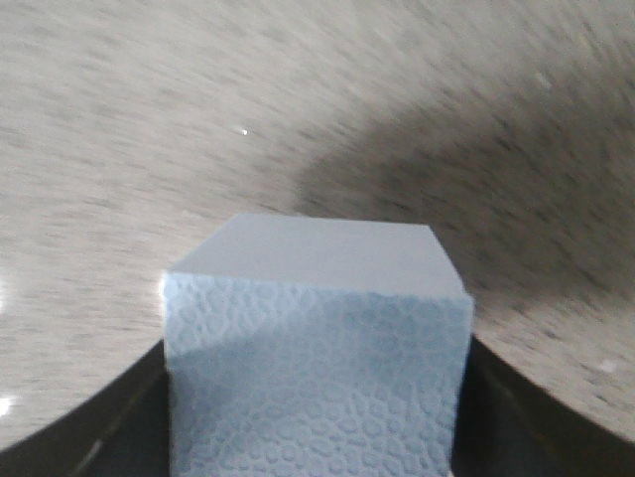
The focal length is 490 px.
**Along the viewing direction, how far away is the spot at [74, 365] (meters)? Roughly is fine.**
Roughly 0.21 m

**Camera distance of the spot at [206, 55] (meters)? Roughly is fine.**
Roughly 0.18 m

**Work out how far the spot at [234, 197] is from the camera's viewpoint. Report lengths in meters. Roughly is fine.**
Roughly 0.19 m

**What's the distance to the spot at [357, 185] from the camera position (meters)? Roughly is fine.**
Roughly 0.18 m

